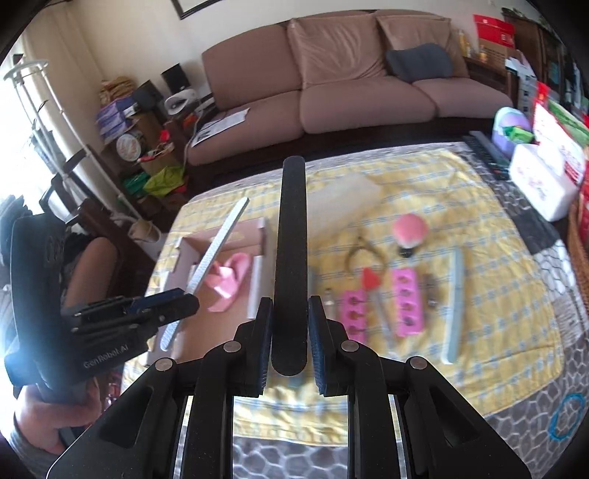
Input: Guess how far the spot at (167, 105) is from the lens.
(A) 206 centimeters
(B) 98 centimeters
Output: (B) 98 centimeters
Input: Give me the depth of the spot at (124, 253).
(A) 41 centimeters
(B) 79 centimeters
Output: (B) 79 centimeters
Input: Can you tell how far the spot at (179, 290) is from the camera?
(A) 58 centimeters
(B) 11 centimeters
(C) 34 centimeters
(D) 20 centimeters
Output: (D) 20 centimeters
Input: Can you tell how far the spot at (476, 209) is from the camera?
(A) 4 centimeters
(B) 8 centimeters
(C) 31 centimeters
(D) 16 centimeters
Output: (C) 31 centimeters
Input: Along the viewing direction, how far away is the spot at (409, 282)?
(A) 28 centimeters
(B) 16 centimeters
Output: (A) 28 centimeters
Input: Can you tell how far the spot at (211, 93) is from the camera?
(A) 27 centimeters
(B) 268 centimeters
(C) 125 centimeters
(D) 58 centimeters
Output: (C) 125 centimeters
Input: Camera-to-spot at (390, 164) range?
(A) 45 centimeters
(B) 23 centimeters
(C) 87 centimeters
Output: (A) 45 centimeters
